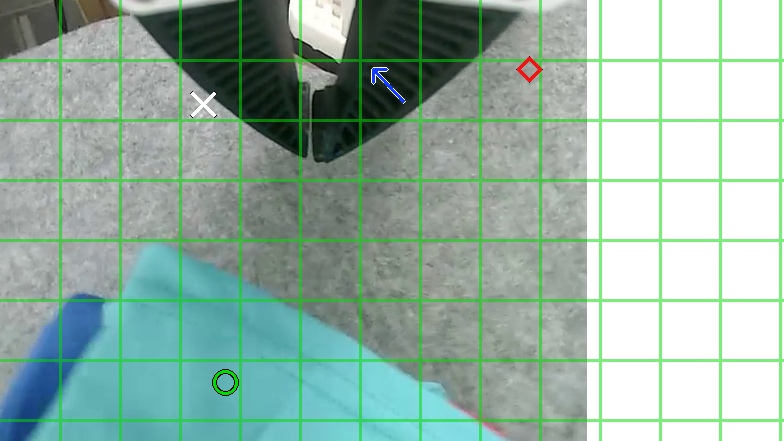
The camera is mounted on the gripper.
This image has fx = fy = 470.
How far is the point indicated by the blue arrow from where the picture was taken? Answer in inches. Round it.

4 in

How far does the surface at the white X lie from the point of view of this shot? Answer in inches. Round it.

10 in

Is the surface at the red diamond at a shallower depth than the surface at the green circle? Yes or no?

No

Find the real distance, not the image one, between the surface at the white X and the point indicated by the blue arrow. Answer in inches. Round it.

7 in

